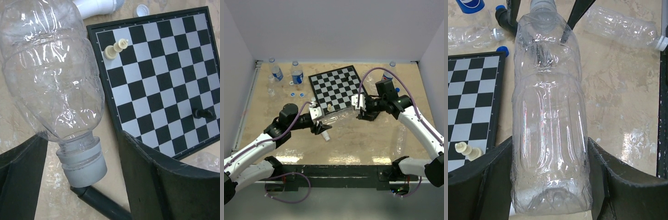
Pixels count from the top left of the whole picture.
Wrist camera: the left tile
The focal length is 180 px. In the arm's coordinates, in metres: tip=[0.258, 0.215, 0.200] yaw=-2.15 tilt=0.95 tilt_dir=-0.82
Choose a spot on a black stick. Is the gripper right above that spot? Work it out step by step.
Black stick: pixel (105, 205)
Where the gripper would land: (82, 134)
Error right in the picture ≈ 0.098 m
Error up in the picture ≈ -0.145 m
Picture right, in the arm's axes = (cos(yaw), sin(yaw)) = (cos(-2.15), sin(-2.15)) = (-0.547, -0.837)
Picture up, in the arm's axes = (-sin(yaw), cos(yaw)) = (0.837, -0.547)
Move = error right × picture right + error up × picture up = 0.098 × (-0.547, -0.837) + (-0.145) × (0.837, -0.547) = (-0.175, -0.003) m
New position = tip + move = (0.258, 0.215) + (-0.175, -0.003) = (0.083, 0.212) m
Length of the move = √((-0.175)² + (-0.003)²) = 0.175 m
Lined up (within 0.02 m)? 0.175 ≥ 0.02, so no
